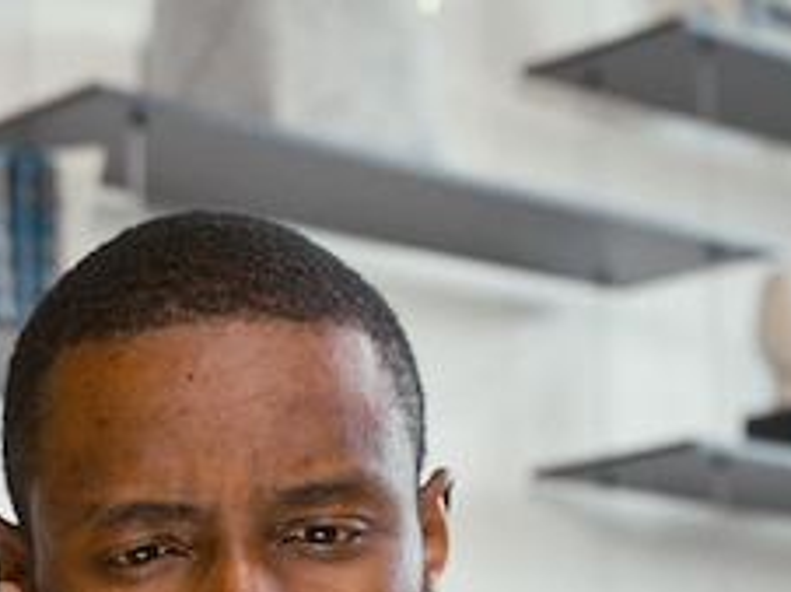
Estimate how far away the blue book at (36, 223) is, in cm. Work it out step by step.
Edges: (27, 151), (33, 308)
True size: about 15.8 cm
Apparent size = sqrt((33 - 27)^2 + (308 - 151)^2) = 157 px
Focal length: about 3050 px
Depth = focal length * true size / apparent size = 3050 * 15.8 / 157 = 306.9 cm
